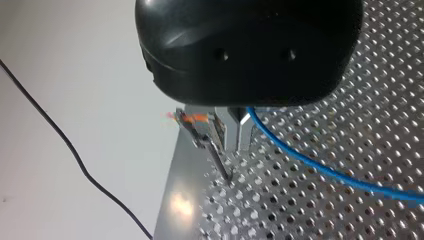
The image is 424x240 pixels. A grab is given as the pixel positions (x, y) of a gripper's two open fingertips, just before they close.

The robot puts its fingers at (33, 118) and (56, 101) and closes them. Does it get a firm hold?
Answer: Yes

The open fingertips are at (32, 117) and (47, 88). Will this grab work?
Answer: Yes

